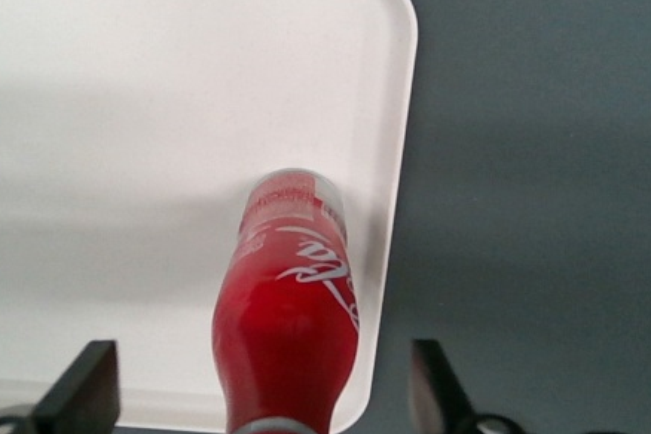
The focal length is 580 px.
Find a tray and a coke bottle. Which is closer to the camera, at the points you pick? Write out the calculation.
Tray: at (34, 101), depth ≈ 28.5 cm
Coke bottle: at (284, 309), depth ≈ 17.8 cm
Depths: 17.8 < 28.5
Answer: coke bottle
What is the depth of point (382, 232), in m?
0.306
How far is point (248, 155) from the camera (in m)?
0.294
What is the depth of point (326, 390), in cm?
15.8
